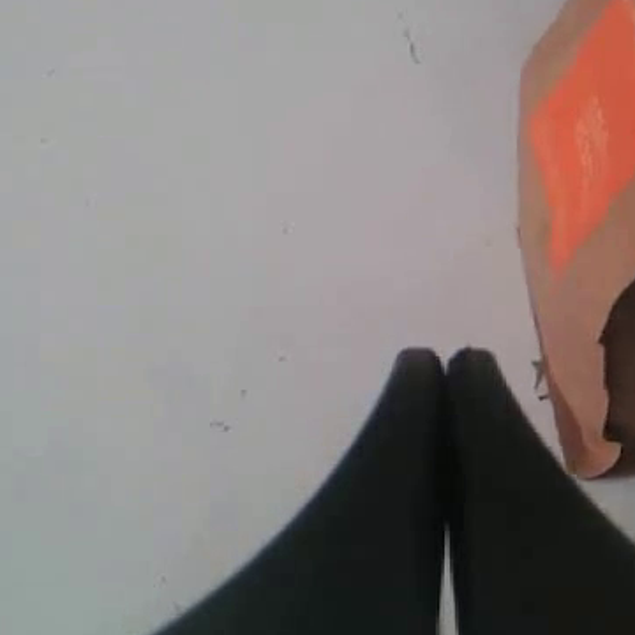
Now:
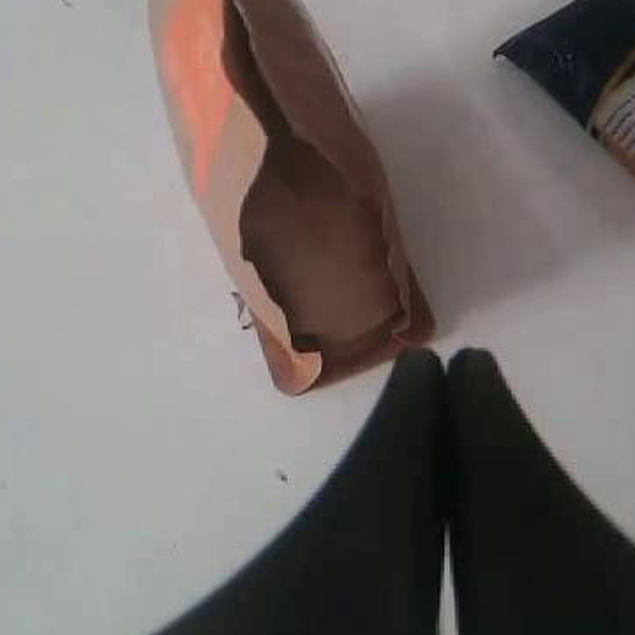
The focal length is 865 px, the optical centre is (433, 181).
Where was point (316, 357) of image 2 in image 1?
[616, 447]
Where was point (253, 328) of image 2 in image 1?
[548, 400]
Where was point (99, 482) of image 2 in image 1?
hidden
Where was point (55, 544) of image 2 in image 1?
hidden
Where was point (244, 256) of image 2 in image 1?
[599, 339]
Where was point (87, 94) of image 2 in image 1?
[418, 143]
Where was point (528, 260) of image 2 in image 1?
out of view
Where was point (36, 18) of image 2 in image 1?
[383, 68]
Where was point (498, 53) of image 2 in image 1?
out of view
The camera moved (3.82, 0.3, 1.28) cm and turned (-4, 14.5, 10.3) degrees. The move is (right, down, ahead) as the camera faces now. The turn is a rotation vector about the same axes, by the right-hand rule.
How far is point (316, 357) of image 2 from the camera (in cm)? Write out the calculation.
Same point in image 1: (616, 447)
Lens distortion: small
Without the rotation = (616, 447) rotated by (4, -14.5, -10.3) degrees = (431, 360)
Shift in x = 431 - 316 = 115 px
Pixels from centre = 431 - 433 = -2 px
Depth = (focal length * move right - pixels from centre * move ahead) / shift = (865 * 3.82 - (-2) * 1.28) / 115 = (3304.3 - (-2.56)) / 115 = 3306.86 / 115 = 28.8 cm
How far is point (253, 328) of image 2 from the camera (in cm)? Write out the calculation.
Same point in image 1: (548, 400)
Lens distortion: small
Without the rotation = (548, 400) rotated by (4, -14.5, -10.3) degrees = (360, 332)
Shift in x = 360 - 253 = 107 px
Pixels from centre = 360 - 433 = -73 px
Depth = (focal length * move right - pixels from centre * move ahead) / shift = (865 * 3.82 - (-73) * 1.28) / 107 = (3304.3 - (-93.44)) / 107 = 3397.74 / 107 = 31.8 cm
